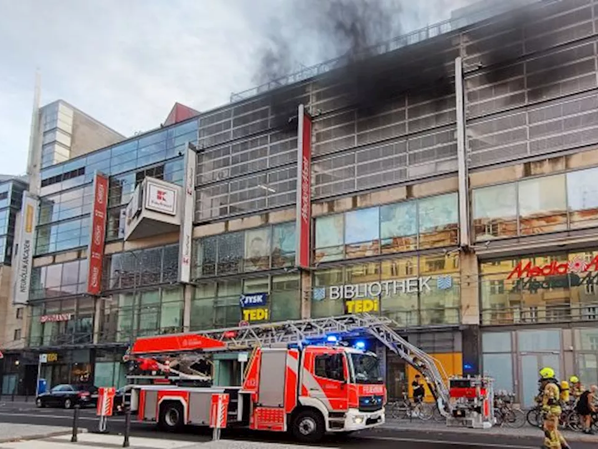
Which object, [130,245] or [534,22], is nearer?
[534,22]

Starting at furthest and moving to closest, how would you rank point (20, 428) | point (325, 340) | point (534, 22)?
point (534, 22), point (325, 340), point (20, 428)

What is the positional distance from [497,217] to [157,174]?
73.0 ft

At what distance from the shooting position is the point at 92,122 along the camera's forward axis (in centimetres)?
5732

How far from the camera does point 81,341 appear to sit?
4235 cm

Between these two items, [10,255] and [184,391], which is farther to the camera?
[10,255]

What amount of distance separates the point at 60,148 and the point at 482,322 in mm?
38984

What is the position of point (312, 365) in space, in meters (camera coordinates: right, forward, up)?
(0.34, 15.87, -3.51)

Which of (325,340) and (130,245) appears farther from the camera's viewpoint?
(130,245)

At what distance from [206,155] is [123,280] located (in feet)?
33.2

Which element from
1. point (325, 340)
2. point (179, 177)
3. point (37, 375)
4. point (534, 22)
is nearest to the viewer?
point (325, 340)

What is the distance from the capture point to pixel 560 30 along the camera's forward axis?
26971 mm

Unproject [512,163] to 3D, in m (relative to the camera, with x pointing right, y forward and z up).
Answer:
(8.92, 27.05, 2.53)

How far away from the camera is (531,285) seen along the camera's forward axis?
2618 centimetres

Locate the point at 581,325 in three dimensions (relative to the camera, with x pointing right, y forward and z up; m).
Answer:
(10.76, 24.84, -3.83)

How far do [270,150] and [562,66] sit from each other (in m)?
15.2

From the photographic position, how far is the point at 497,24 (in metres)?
28.4

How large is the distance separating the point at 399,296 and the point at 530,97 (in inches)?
403

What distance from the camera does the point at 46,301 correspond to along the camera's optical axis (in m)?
46.2

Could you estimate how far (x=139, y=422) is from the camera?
2068 centimetres

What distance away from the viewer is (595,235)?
80.6 ft

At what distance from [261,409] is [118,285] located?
90.5 ft

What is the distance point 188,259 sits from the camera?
36.9 meters
